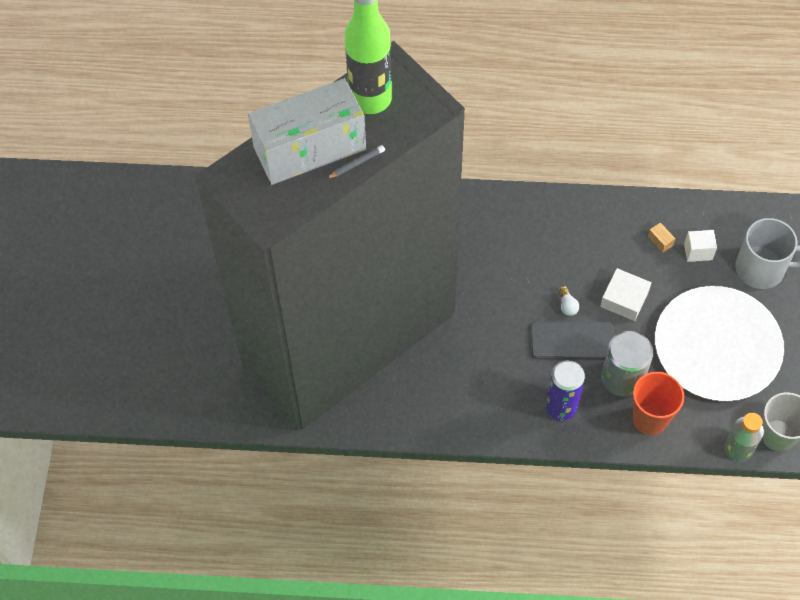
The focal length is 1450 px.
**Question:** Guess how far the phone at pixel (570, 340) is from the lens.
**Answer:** 2.51 m from the camera.

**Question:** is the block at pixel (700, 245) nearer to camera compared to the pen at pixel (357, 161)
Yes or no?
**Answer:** No

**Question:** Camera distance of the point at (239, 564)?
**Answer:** I'd say 3.24 m.

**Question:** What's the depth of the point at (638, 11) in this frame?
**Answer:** 3.95 m.

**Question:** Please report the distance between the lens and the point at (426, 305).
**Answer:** It's roughly 2.43 m from the lens.

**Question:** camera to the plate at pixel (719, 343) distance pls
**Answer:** It's about 2.51 m away.

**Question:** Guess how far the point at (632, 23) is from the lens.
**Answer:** I'd estimate 3.94 m.

